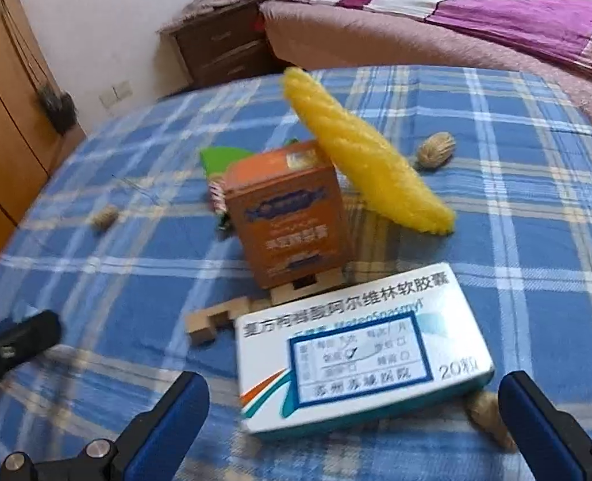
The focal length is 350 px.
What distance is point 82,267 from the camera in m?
0.228

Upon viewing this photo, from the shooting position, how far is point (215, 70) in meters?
1.523

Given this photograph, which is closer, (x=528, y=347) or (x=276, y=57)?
(x=528, y=347)

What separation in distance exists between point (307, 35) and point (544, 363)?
1351mm

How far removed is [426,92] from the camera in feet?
0.881

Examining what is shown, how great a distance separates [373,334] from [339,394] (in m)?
0.025

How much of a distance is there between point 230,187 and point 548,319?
5.66 inches

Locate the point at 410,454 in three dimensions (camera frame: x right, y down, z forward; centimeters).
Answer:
(3.9, 7.6, 10.4)

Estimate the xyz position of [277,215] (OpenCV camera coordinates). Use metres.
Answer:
(-0.007, -0.010, 0.139)

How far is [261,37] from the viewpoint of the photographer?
151.5 cm

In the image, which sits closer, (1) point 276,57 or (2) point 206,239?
(2) point 206,239

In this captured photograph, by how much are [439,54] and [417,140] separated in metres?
0.621

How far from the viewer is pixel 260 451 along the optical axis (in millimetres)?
119

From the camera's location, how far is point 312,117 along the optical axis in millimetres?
132

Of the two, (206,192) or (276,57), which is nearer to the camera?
(206,192)

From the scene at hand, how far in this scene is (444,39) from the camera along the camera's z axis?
2.187ft

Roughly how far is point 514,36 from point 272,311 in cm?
76.0

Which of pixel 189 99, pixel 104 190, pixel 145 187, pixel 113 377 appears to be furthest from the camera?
pixel 189 99

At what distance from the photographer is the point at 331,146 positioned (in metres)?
0.123

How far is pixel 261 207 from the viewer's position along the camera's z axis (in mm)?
137

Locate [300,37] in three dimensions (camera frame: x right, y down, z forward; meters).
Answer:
(-0.012, -0.805, 1.232)

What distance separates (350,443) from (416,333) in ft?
0.158

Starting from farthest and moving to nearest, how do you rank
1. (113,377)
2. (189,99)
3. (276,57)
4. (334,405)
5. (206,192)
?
(276,57), (189,99), (206,192), (113,377), (334,405)
